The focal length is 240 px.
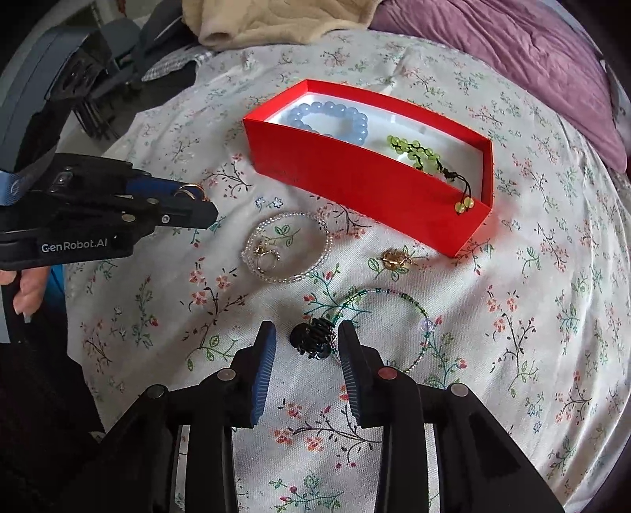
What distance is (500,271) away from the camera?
139 millimetres

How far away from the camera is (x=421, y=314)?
5.50 inches

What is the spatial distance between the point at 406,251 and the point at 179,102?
1.605 feet

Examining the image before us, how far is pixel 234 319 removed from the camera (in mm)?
143

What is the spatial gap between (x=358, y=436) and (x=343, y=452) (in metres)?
0.01

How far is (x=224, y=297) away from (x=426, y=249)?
0.476ft

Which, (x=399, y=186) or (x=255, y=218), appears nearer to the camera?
(x=399, y=186)

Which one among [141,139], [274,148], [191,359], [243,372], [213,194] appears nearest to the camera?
[243,372]

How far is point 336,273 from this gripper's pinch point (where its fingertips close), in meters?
0.04

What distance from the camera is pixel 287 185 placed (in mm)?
195

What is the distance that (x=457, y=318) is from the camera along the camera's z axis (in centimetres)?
13.4

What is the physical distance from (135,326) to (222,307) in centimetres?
7.7

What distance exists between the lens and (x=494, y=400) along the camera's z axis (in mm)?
103

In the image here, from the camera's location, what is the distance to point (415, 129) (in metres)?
0.17

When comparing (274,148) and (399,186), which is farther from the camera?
(274,148)

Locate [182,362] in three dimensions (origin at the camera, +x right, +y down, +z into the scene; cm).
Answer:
(-8.2, 6.3, 13.3)

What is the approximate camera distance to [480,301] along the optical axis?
13.4 centimetres

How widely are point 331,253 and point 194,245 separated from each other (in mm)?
103

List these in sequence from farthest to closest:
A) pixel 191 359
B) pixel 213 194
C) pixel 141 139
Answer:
pixel 141 139
pixel 213 194
pixel 191 359

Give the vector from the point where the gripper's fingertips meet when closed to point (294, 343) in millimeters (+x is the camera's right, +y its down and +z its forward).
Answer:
(-9, 8, 4)

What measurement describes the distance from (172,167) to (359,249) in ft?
0.71

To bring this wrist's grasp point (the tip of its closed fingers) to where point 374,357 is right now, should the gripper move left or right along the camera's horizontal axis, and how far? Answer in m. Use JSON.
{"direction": "right", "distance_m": 0.025}

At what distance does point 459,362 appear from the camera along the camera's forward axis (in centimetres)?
12.1

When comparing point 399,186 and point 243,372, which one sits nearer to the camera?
point 243,372

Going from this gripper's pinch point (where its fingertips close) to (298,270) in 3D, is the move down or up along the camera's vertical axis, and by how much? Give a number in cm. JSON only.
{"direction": "up", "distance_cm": 3.4}

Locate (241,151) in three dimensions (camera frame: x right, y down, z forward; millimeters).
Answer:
(-65, -112, 211)

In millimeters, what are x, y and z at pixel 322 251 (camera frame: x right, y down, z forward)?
(9, -10, 163)
